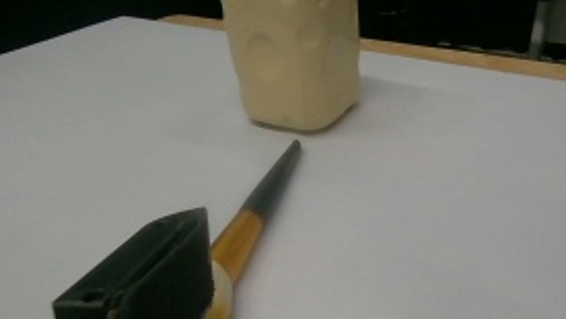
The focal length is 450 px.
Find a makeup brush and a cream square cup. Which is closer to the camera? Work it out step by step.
Makeup brush: at (233, 243), depth ≈ 23.3 cm
Cream square cup: at (289, 5), depth ≈ 29.0 cm
Compare the depths: 23.3 < 29.0
Closer: makeup brush
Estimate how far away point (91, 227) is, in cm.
27.9
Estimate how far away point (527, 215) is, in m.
0.26
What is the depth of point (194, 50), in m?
0.55
